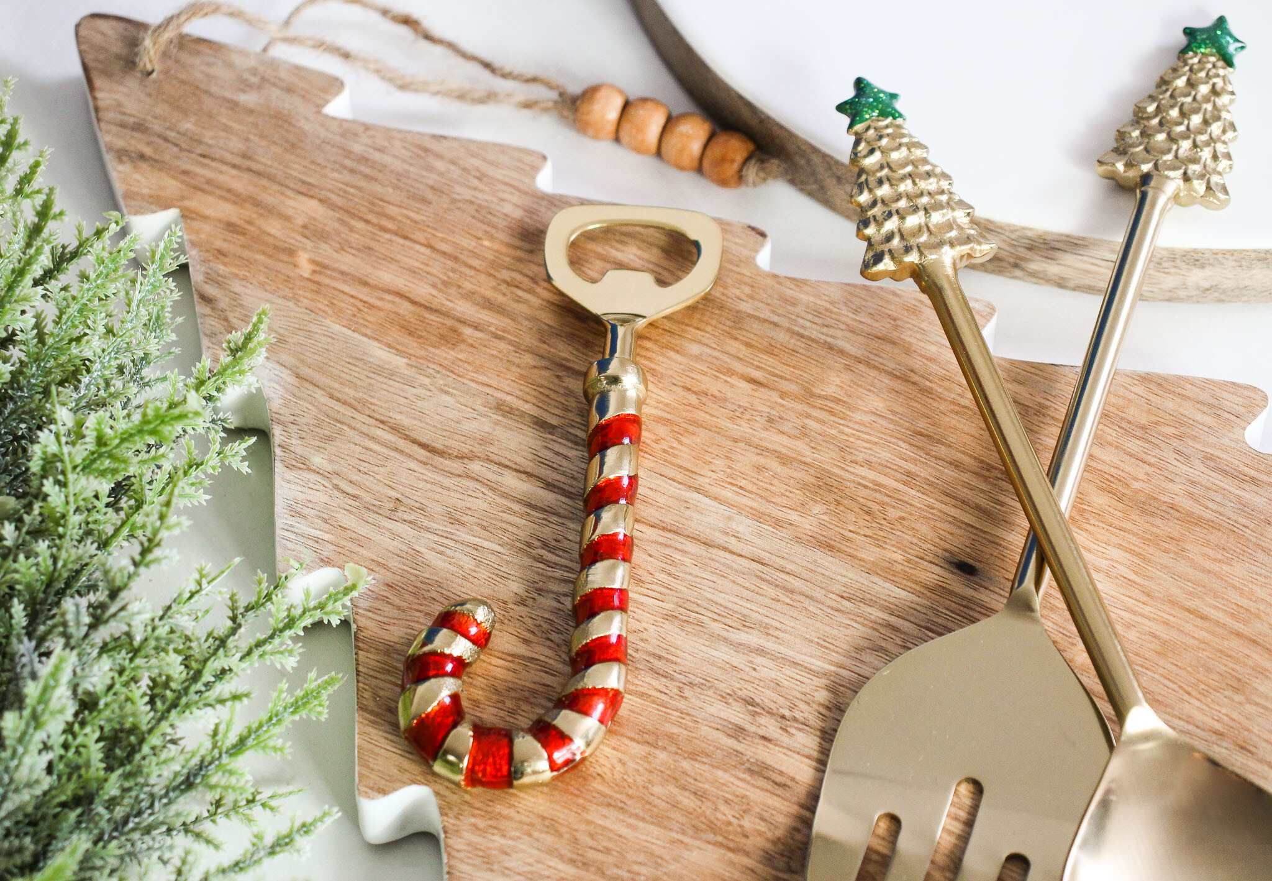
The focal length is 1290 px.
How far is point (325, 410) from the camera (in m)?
0.378
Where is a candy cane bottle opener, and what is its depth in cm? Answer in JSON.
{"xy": [597, 536], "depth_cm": 34.7}
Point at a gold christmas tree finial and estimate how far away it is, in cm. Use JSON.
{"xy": [905, 196], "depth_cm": 38.2}
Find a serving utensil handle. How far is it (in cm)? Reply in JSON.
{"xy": [1033, 485], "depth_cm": 34.1}
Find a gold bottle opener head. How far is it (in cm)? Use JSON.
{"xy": [627, 280], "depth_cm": 39.6}
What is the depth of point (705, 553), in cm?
35.8
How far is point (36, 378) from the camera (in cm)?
30.9
